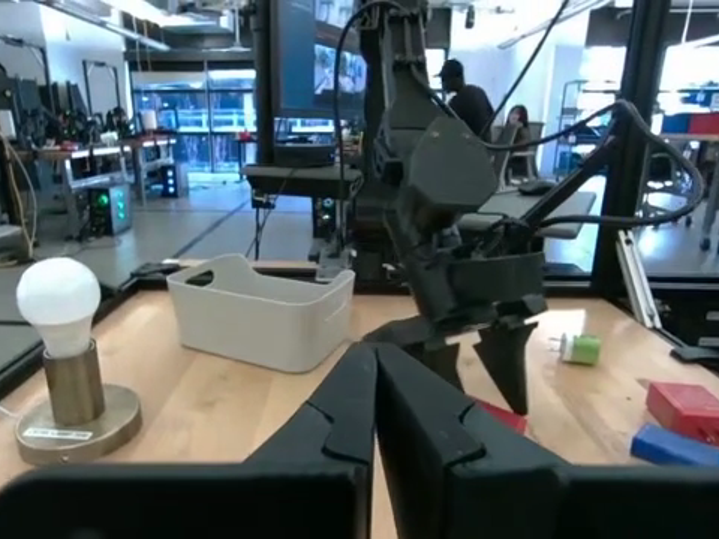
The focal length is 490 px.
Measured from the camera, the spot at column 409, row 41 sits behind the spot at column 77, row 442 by 141 mm.
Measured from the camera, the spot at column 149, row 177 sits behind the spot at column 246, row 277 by 4285 mm.
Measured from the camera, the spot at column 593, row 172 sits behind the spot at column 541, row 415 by 280 mm.
